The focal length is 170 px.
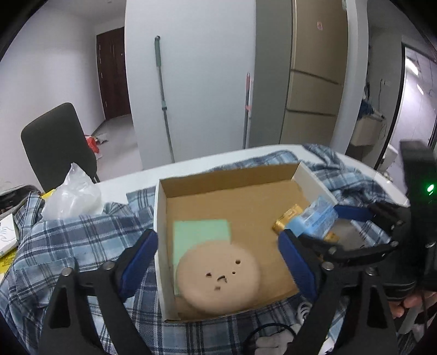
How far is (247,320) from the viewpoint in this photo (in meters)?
0.13

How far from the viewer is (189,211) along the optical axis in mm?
236

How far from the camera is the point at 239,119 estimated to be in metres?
1.32

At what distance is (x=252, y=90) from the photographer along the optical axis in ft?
3.88

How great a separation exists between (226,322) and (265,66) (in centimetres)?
128.0

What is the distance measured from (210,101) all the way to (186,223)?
1.17 meters

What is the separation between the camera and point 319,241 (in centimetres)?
13.1

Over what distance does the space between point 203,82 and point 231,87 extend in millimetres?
219

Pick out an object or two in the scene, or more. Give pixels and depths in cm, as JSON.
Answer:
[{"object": "tan round cushion", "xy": [218, 276], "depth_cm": 15.0}, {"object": "green sponge", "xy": [201, 232], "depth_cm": 20.0}]

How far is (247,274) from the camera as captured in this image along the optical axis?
0.15 meters

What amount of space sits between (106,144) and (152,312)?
2729 mm

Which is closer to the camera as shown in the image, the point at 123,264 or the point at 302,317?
the point at 123,264

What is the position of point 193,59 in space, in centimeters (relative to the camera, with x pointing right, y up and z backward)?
(-17.2, 86.4, -92.5)

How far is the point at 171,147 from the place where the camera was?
1.29 m

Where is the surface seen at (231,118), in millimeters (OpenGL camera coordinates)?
(112, 538, -1297)

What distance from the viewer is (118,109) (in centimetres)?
300.9

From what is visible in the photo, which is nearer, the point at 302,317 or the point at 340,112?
the point at 302,317

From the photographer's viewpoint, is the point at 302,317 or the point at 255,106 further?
the point at 255,106
